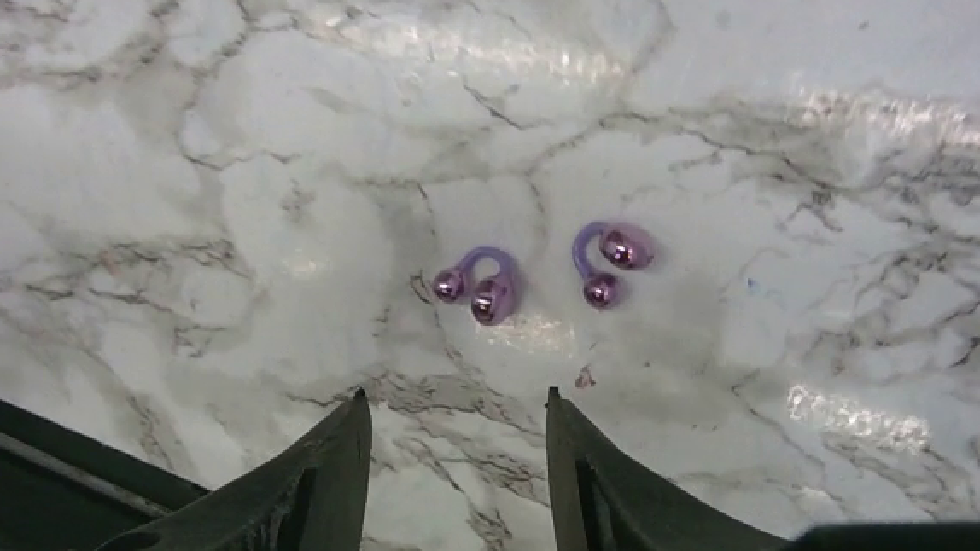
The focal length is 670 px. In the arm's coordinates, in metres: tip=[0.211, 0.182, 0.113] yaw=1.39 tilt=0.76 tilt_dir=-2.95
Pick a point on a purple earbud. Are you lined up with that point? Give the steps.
Purple earbud: pixel (492, 295)
Where the gripper would land if lowered straight down: (558, 339)
Offset right in the image ≈ -0.019 m
Offset up in the image ≈ 0.017 m
Image right, in the arm's axes = (cos(yaw), sin(yaw)) = (cos(1.39), sin(1.39)) = (0.180, 0.984)
Image up, in the arm's axes = (-sin(yaw), cos(yaw)) = (-0.984, 0.180)
Move = offset right × image right + offset up × image up = -0.019 × (0.180, 0.984) + 0.017 × (-0.984, 0.180) = (-0.020, -0.016) m
New position = tip + move = (0.211, 0.182) + (-0.020, -0.016) = (0.191, 0.166) m
Length of the move = √((-0.020)² + (-0.016)²) = 0.026 m
Lined up (within 0.02 m)? 0.026 ≥ 0.02, so no
